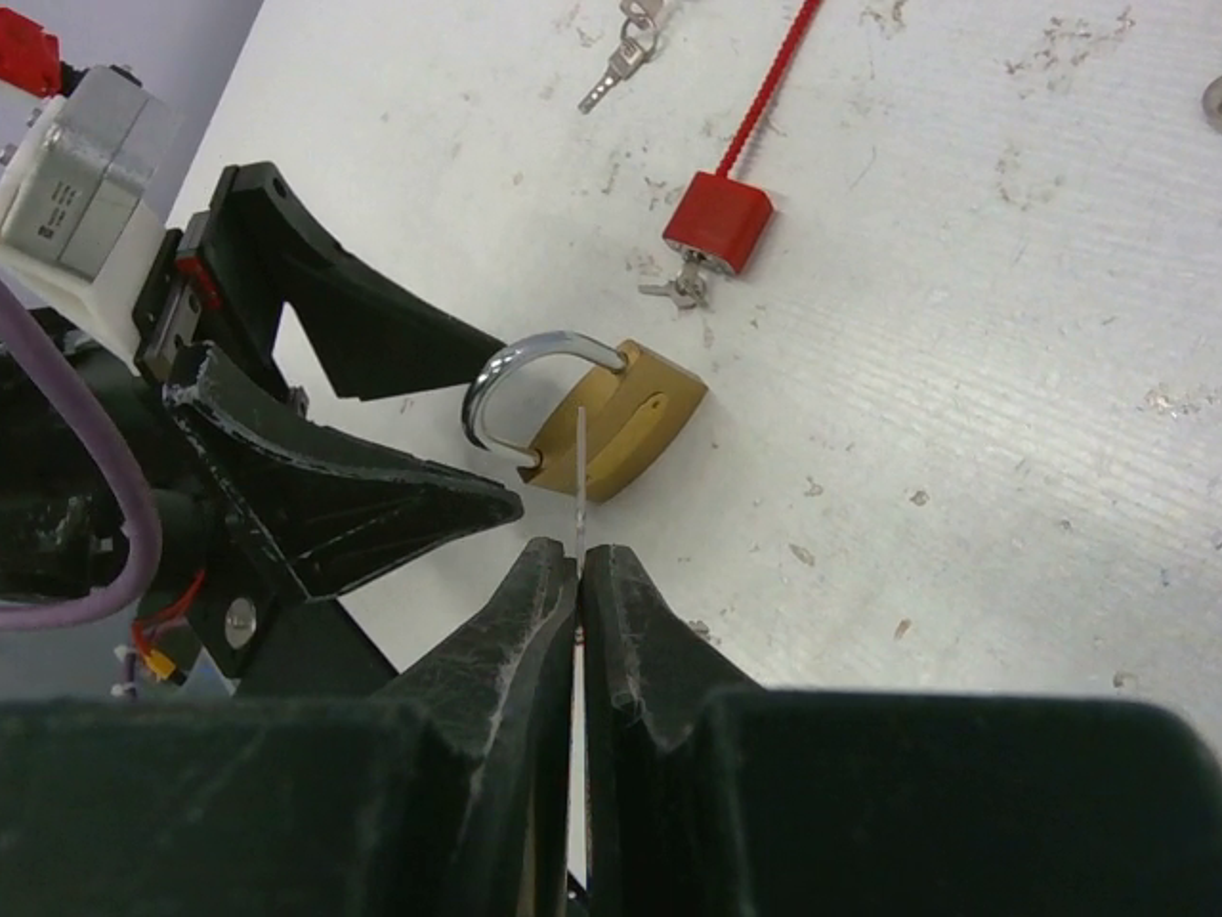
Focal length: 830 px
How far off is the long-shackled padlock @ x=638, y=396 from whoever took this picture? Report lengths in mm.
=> 307
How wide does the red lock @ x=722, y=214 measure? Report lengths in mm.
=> 35
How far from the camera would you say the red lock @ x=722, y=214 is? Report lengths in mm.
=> 322
